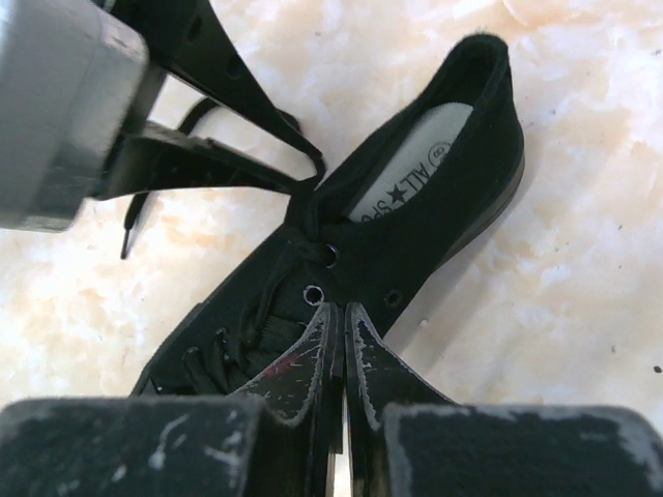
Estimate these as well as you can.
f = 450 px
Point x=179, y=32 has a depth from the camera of 130 millimeters.
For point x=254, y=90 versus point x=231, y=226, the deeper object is point x=231, y=226.
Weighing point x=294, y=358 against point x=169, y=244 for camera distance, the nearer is point x=294, y=358.
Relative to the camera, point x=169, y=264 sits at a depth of 276 millimeters.
